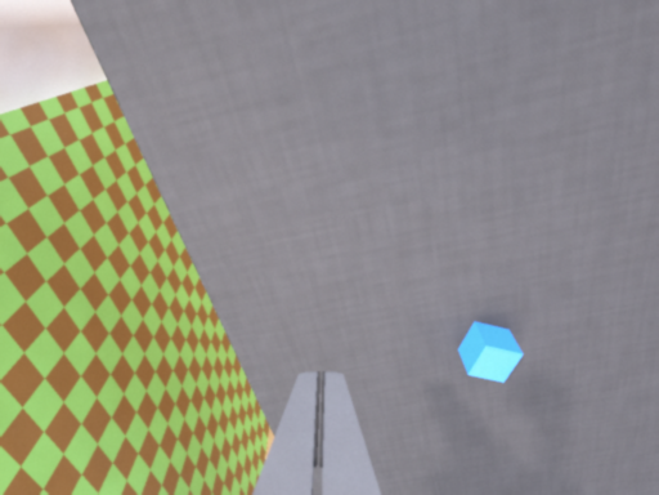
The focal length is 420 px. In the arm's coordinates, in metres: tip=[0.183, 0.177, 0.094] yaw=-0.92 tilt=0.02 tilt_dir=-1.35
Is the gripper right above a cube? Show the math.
Cube: at (489, 352)
Going straight down, the gripper lands at: (322, 200)
Gap right in the image ≈ 0.115 m
Gap up in the image ≈ -0.101 m
Image right, in the arm's axes = (cos(yaw), sin(yaw)) = (cos(-0.92), sin(-0.92)) = (0.606, -0.796)
Image up, in the arm's axes = (-sin(yaw), cos(yaw)) = (0.796, 0.606)
Move = gap right × image right + gap up × image up = 0.115 × (0.606, -0.796) + (-0.101) × (0.796, 0.606) = (-0.011, -0.153) m
New position = tip + move = (0.183, 0.177) + (-0.011, -0.153) = (0.172, 0.024) m
Distance to move = √((-0.011)² + (-0.153)²) = 0.153 m
Lined up (within 0.02 m)? 0.153 ≥ 0.02, so no
